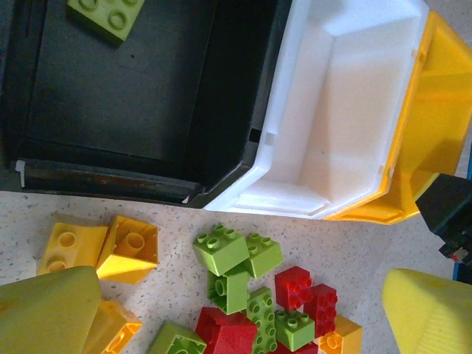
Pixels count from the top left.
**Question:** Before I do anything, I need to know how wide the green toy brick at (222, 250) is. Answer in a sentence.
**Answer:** My estimate is 1.6 inches.

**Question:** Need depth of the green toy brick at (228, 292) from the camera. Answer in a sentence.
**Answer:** I'd say 8.7 inches.

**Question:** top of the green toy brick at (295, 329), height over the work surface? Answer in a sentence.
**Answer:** Its top is 1.3 inches up.

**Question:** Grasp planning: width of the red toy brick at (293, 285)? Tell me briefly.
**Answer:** About 1.3 inches across.

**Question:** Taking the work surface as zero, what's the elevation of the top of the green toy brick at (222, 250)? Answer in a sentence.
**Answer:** Its top is 1.3 inches up.

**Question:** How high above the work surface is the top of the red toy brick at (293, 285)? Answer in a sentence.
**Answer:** It reaches 0.9 inches.

